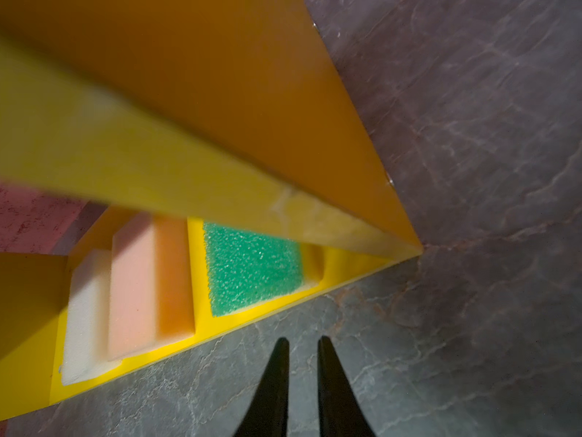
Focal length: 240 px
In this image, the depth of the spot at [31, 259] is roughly 15 inches.
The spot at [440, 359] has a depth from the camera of 4 inches.
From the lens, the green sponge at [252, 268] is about 5 inches away.
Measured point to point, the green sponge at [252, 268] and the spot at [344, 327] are 2 inches apart.
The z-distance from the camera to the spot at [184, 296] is 7 inches.
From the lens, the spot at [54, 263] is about 16 inches away.
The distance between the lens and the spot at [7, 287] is 14 inches.
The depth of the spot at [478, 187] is 4 inches.
